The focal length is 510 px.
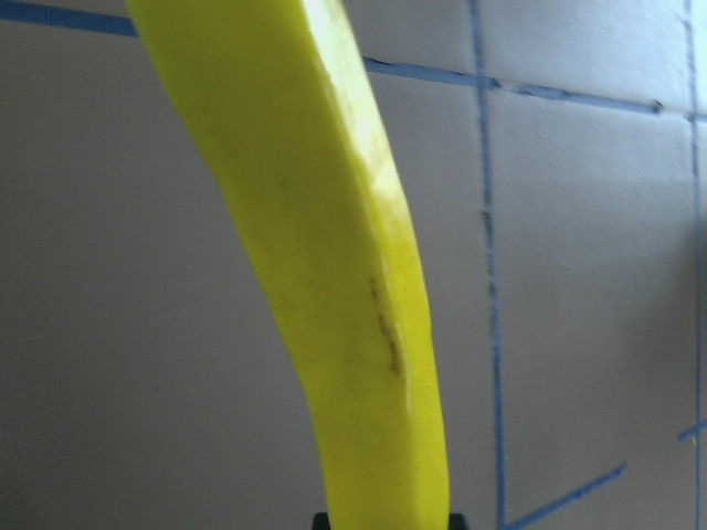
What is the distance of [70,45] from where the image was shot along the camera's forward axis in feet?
0.829

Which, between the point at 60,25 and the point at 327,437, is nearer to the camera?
the point at 327,437

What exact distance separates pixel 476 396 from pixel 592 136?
25.3 cm

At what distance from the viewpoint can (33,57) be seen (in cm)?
24.5

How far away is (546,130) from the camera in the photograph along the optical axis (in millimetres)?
427

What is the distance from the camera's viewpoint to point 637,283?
51.5cm

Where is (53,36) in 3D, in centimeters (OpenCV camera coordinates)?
(-14.6, -11.3, 24.9)

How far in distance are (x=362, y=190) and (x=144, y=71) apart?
0.730 feet

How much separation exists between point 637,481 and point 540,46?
1.498ft

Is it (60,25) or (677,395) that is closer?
(60,25)

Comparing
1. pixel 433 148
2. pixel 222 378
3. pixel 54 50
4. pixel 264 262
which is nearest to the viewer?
pixel 264 262

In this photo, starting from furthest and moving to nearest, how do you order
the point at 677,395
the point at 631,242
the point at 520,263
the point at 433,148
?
the point at 677,395 > the point at 631,242 > the point at 520,263 > the point at 433,148

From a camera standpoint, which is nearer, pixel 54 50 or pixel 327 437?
pixel 327 437

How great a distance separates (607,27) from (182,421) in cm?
47.0

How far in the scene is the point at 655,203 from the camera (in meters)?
0.517

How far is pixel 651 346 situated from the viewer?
0.537 meters

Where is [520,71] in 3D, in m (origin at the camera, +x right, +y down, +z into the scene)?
(0.132, -0.156, 0.407)

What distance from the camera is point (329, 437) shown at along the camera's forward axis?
4.84 inches

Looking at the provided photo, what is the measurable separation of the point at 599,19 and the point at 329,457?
47.2 centimetres

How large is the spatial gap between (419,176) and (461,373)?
0.522 ft

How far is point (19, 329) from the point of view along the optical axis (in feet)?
0.829

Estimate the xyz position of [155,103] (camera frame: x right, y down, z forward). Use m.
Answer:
(-0.106, -0.088, 0.275)

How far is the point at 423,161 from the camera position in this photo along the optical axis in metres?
0.367
